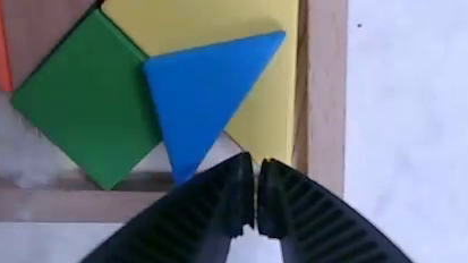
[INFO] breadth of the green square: 0.033 metres
